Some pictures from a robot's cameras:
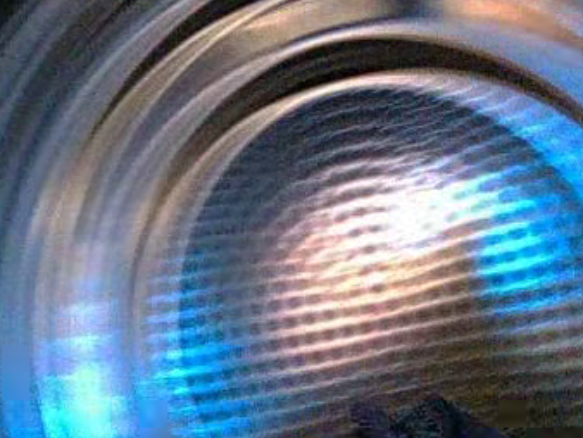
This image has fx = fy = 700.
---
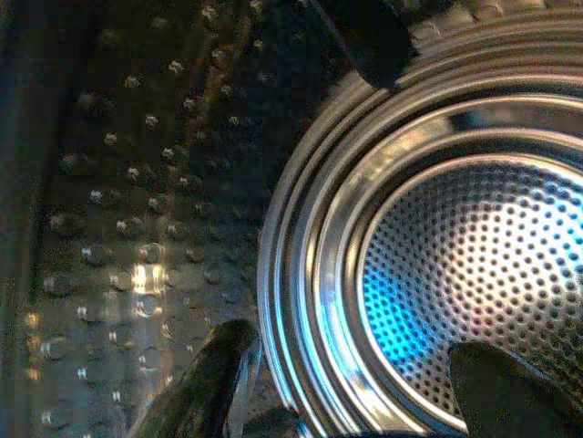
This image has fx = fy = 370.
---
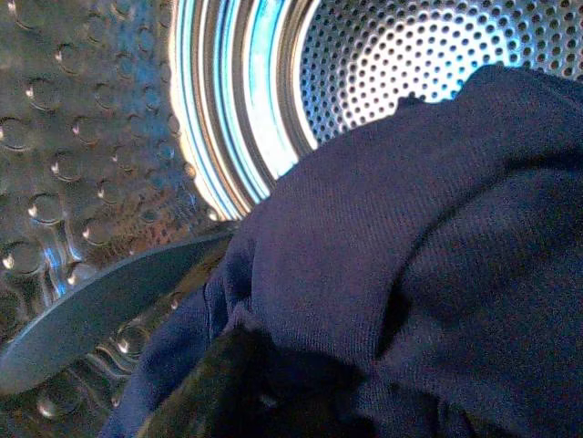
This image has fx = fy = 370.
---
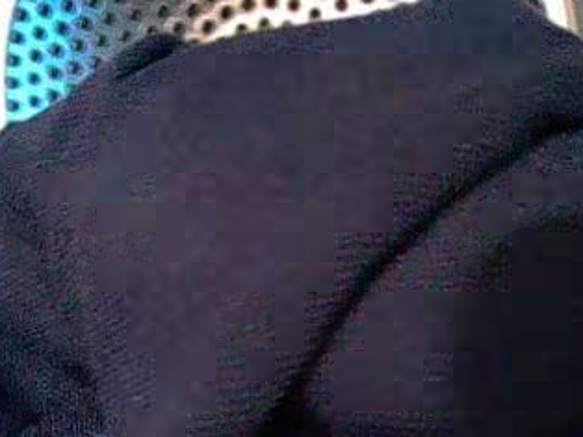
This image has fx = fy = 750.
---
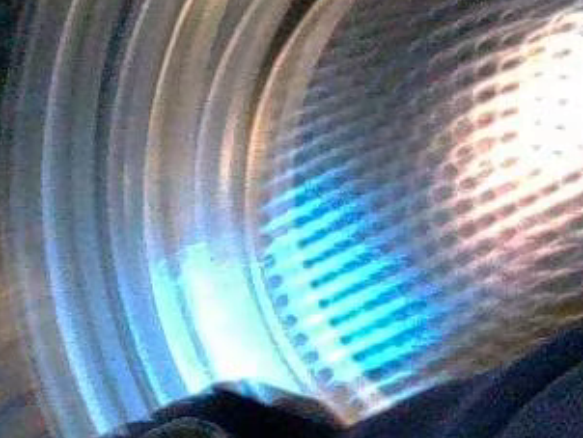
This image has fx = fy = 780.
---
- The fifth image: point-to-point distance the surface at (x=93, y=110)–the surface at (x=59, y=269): 10 centimetres
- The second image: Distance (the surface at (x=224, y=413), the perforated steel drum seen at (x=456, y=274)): 46 centimetres
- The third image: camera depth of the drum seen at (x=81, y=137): 32 centimetres
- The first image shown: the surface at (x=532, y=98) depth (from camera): 45 centimetres
